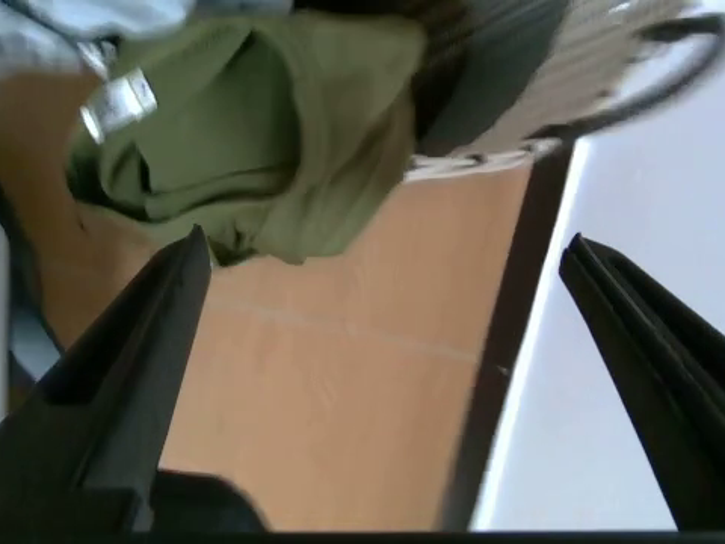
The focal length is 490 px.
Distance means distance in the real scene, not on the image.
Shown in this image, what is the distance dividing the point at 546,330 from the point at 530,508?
0.996 feet

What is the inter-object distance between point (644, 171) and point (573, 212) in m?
0.124

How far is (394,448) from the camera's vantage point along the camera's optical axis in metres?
0.846

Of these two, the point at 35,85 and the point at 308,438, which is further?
the point at 308,438

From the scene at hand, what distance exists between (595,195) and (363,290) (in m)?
0.397

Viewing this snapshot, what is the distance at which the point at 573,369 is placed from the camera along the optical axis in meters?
0.795

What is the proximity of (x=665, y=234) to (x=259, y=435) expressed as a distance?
0.659 meters

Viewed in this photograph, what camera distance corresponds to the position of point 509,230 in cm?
87.4

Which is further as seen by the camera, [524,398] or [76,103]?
[524,398]

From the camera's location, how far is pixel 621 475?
702 millimetres

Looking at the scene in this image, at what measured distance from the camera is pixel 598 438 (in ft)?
2.412

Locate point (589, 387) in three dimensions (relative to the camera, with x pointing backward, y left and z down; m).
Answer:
(-0.766, -0.351, 0.179)

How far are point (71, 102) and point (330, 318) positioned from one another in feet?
1.479

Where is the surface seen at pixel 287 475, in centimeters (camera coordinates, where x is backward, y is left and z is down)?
(-77.6, 11.9, 32.3)

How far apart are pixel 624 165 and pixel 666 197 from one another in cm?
8.5

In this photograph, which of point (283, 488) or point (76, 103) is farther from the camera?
point (283, 488)

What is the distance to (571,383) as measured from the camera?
0.794 meters

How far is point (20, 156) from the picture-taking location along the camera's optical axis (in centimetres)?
57.1

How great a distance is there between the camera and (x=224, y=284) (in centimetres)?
69.6

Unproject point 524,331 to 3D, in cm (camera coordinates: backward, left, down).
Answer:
(-88.1, -28.7, 10.7)

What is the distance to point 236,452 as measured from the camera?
2.457ft
